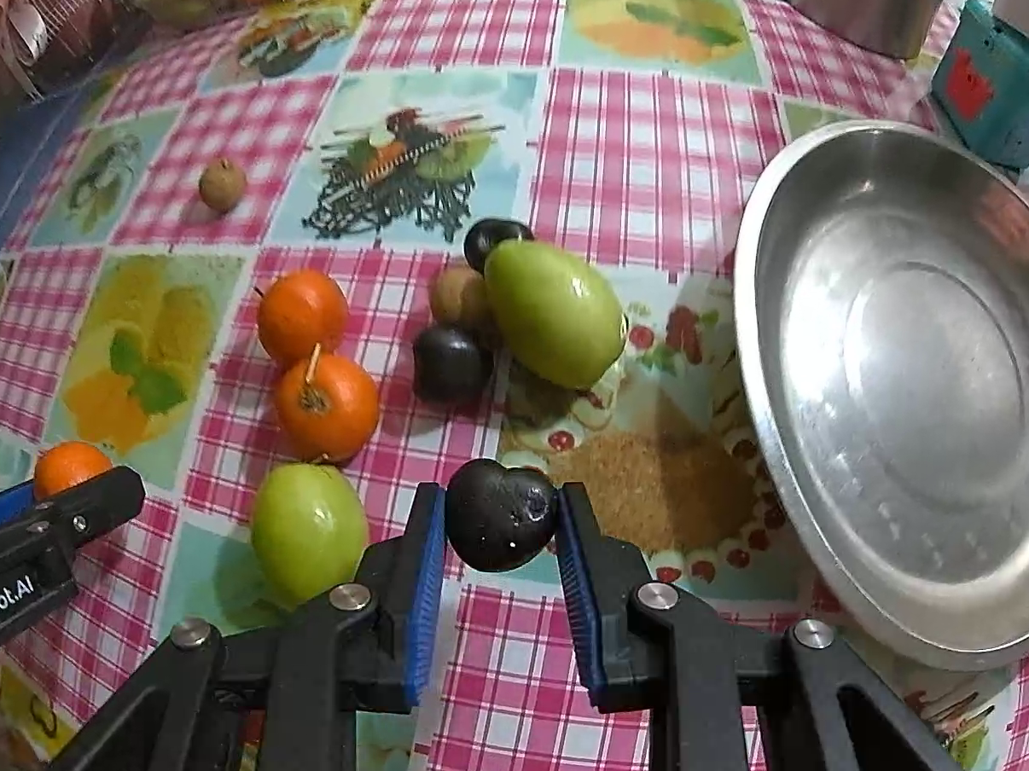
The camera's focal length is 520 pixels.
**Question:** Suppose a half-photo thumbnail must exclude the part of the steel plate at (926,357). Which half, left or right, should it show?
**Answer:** left

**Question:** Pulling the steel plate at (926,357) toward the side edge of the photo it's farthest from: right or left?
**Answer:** left

